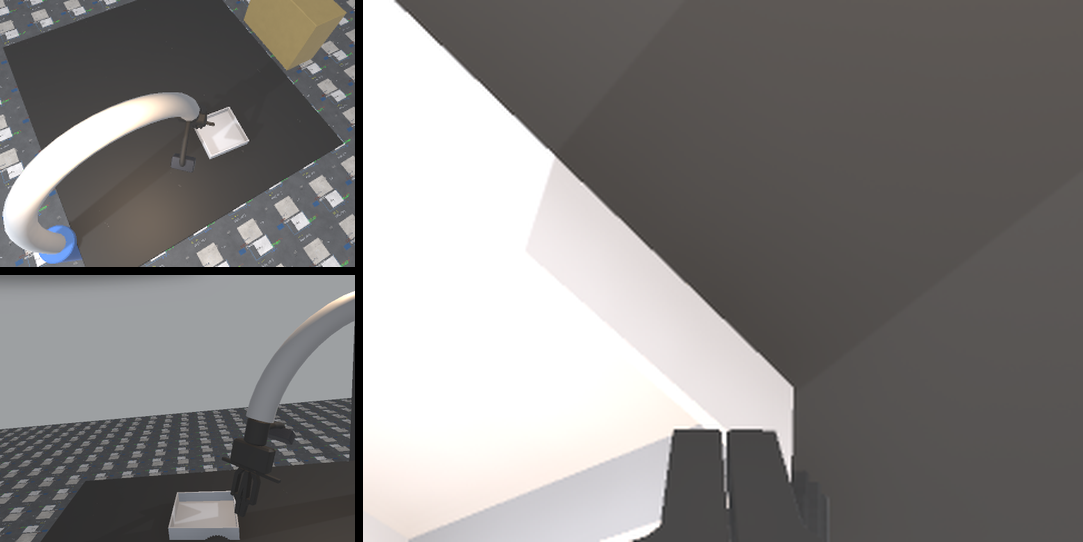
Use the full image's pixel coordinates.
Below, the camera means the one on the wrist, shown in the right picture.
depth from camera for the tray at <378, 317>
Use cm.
About 20.3 centimetres

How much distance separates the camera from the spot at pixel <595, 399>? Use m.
About 0.216 metres

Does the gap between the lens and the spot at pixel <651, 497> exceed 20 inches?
Nope

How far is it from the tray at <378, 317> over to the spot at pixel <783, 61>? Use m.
About 0.105 metres

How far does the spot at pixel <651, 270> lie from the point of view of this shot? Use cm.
About 18.4 centimetres

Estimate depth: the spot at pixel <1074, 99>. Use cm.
About 15.7 centimetres

